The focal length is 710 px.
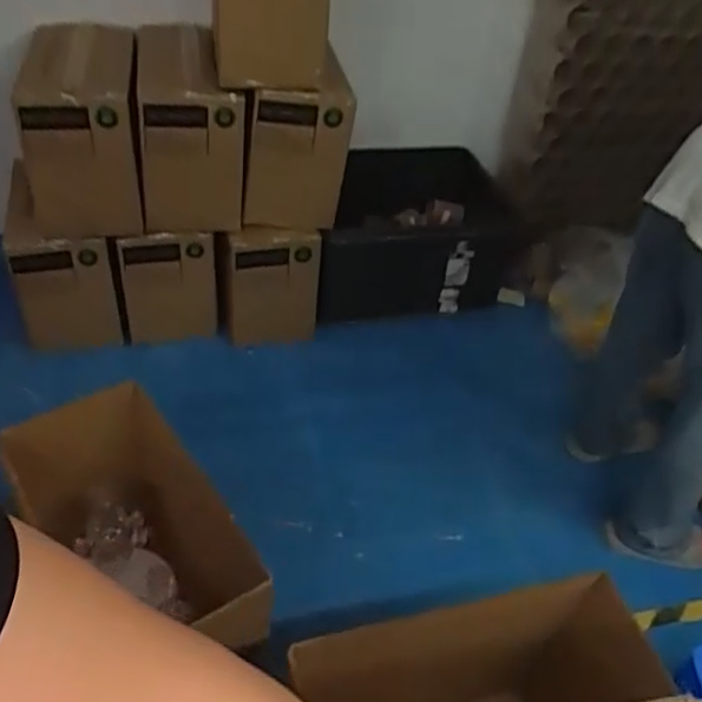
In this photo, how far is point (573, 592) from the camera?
3.405 feet

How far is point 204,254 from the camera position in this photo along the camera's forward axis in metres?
1.839

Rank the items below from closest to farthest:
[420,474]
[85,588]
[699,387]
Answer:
[85,588] → [699,387] → [420,474]

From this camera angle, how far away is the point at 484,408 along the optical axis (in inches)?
74.41

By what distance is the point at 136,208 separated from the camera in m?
1.686

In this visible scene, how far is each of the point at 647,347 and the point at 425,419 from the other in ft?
1.888

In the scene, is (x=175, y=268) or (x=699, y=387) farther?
(x=175, y=268)

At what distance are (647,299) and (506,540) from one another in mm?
650

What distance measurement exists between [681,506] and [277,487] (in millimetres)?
919

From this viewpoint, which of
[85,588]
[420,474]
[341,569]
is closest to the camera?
[85,588]

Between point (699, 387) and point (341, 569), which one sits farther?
point (341, 569)

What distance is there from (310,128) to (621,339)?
88.5 centimetres

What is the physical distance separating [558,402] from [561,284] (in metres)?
0.426

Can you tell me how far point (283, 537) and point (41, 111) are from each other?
1088 mm

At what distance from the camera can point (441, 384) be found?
192.0cm

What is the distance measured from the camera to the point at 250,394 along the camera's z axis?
6.211 ft

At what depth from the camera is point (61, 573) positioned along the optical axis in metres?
0.286

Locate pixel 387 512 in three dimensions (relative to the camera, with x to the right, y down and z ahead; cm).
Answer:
(9.0, 39.6, 175.0)

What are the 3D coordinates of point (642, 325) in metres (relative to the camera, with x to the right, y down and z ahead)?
(0.642, -0.057, 1.569)

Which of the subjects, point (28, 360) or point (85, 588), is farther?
point (28, 360)

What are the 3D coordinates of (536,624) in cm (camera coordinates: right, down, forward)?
(26.9, 39.7, 103.8)

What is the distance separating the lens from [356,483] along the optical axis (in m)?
1.800

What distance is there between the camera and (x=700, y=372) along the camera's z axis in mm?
1328
